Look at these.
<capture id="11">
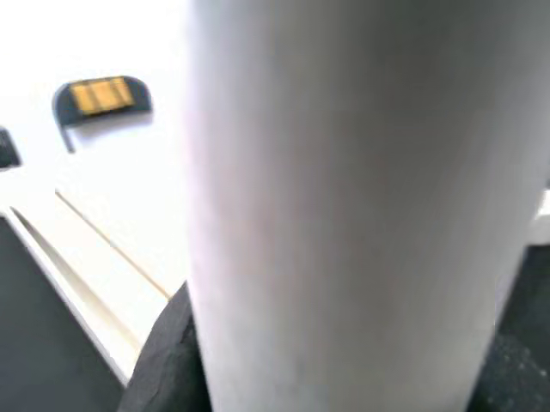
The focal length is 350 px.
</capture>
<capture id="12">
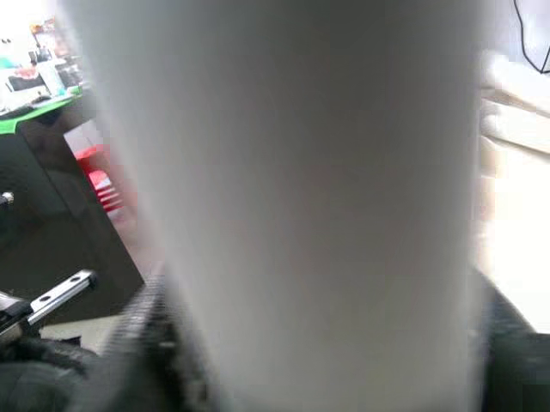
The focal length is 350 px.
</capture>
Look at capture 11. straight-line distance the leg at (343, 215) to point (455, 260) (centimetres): 1.7
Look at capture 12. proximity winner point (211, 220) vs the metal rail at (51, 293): point (211, 220)
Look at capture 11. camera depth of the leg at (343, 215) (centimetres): 4.2
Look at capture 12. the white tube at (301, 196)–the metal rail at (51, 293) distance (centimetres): 19.8
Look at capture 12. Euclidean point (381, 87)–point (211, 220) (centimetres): 2.8
